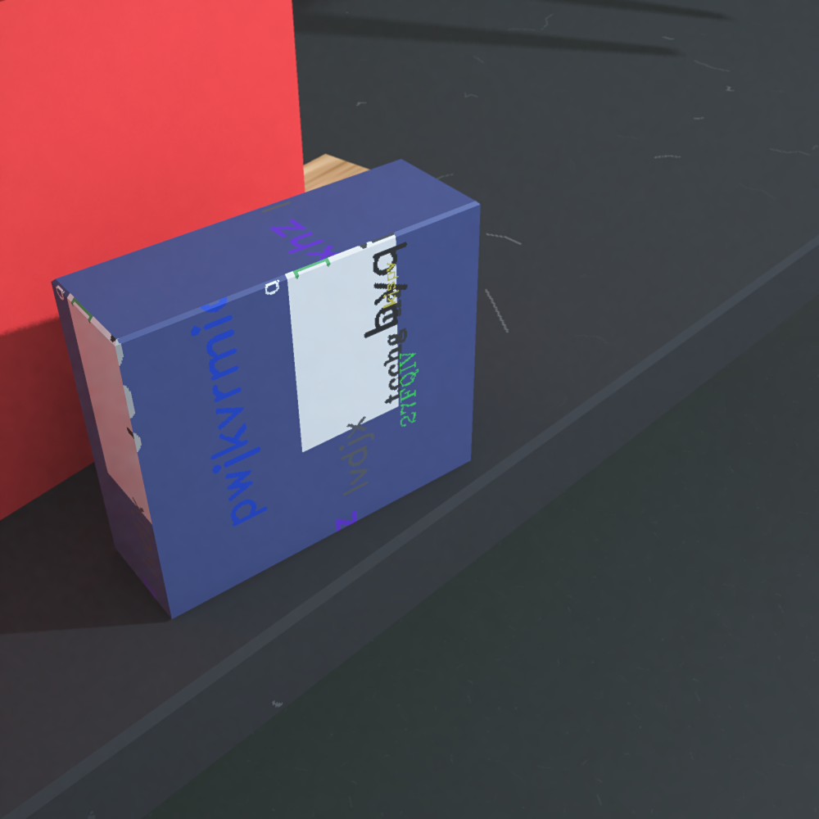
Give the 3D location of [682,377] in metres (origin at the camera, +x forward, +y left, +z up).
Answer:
(0.356, -0.088, 0.010)

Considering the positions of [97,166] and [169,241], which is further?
[97,166]

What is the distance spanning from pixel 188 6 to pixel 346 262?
0.082m

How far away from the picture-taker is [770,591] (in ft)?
4.042

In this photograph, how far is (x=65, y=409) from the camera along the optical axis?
283mm

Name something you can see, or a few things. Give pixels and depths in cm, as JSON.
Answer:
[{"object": "box", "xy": [276, 374], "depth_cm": 23.6}]

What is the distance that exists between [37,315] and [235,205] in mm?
65

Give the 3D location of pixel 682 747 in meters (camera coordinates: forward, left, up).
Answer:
(1.074, -0.266, -0.329)

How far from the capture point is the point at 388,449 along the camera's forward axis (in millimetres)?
272

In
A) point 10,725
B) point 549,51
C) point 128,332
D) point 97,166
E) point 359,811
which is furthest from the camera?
point 359,811

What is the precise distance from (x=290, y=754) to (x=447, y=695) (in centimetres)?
16.9

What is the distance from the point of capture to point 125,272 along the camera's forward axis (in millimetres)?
226

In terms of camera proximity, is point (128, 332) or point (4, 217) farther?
point (4, 217)

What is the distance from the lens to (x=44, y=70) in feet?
0.786

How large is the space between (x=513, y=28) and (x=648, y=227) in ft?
0.688

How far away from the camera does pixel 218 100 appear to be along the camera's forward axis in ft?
0.924

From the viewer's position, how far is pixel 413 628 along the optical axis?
3.916ft

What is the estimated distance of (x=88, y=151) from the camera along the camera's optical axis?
257mm
